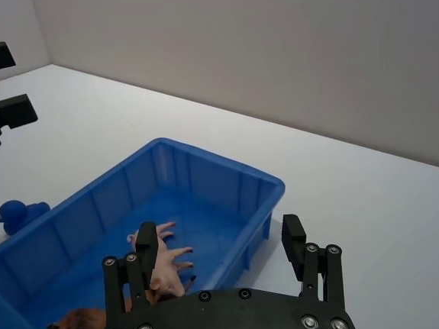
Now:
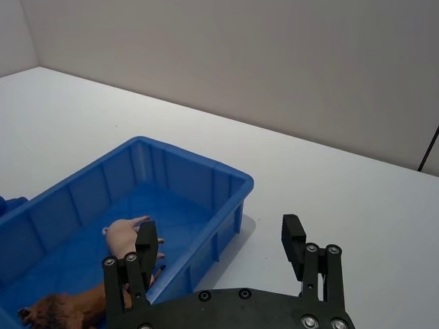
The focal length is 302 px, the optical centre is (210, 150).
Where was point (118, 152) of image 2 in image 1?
[140, 155]
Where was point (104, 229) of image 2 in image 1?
[129, 236]
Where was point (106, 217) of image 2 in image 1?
[129, 223]
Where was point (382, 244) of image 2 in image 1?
[421, 251]
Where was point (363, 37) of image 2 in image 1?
[395, 29]
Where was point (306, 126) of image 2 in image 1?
[331, 123]
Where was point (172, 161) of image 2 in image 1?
[197, 164]
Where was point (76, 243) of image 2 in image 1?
[100, 250]
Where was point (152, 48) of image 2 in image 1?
[167, 44]
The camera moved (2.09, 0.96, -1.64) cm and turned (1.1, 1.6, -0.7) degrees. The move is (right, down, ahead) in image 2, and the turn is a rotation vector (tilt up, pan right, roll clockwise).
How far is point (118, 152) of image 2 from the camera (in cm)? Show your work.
Match in image 1: (140, 155)
Lens distortion: small
With the camera's turn undone = (140, 155) rotated by (-1.1, -1.6, 0.7) degrees = (131, 160)
Disparity in x = 131 - 118 = 13 px
Pixels from centre = 131 - 210 = -79 px
Depth = (focal length · move right - pixels from centre · move ahead) / disparity = (302 · 2.09 - (-79) · (-1.64)) / 13 = (631.18 - 129.56) / 13 = 501.62 / 13 = 38.6 cm
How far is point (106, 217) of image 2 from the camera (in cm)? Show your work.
Match in image 1: (129, 223)
Lens distortion: small
With the camera's turn undone = (129, 223) rotated by (-1.1, -1.6, 0.7) degrees = (119, 229)
Disparity in x = 119 - 106 = 13 px
Pixels from centre = 119 - 210 = -91 px
Depth = (focal length · move right - pixels from centre · move ahead) / disparity = (302 · 2.09 - (-91) · (-1.64)) / 13 = (631.18 - 149.24) / 13 = 481.94 / 13 = 37.1 cm
